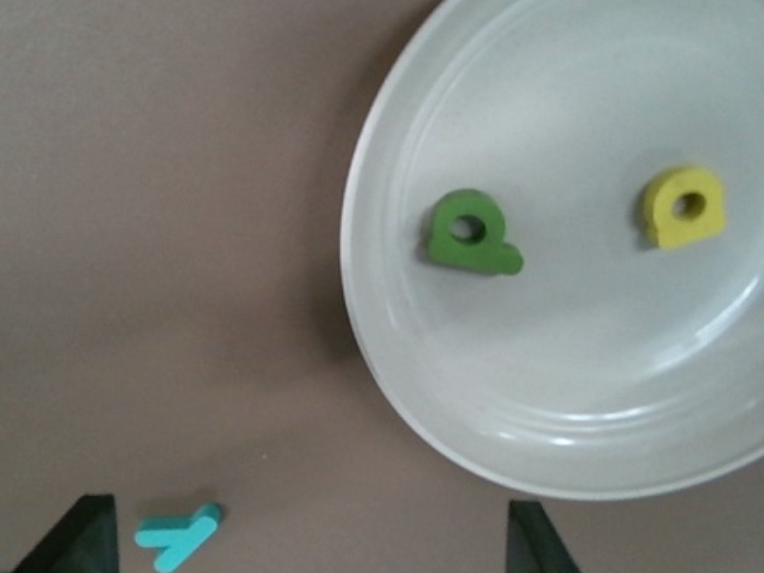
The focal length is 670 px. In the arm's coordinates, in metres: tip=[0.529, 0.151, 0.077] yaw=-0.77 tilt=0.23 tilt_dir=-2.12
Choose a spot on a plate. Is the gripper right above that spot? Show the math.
Plate: pixel (713, 21)
Where the gripper would land: (316, 360)
Error right in the image ≈ 0.125 m
Error up in the image ≈ 0.114 m
Image right, in the arm's axes = (cos(yaw), sin(yaw)) = (cos(-0.77), sin(-0.77)) = (0.718, -0.696)
Image up, in the arm's axes = (-sin(yaw), cos(yaw)) = (0.696, 0.718)
Move = error right × image right + error up × image up = 0.125 × (0.718, -0.696) + 0.114 × (0.696, 0.718) = (0.169, -0.005) m
New position = tip + move = (0.529, 0.151) + (0.169, -0.005) = (0.698, 0.146) m
Distance to move = √(0.169² + (-0.005)²) = 0.169 m
Lined up (within 0.02 m)? 0.169 ≥ 0.02, so no
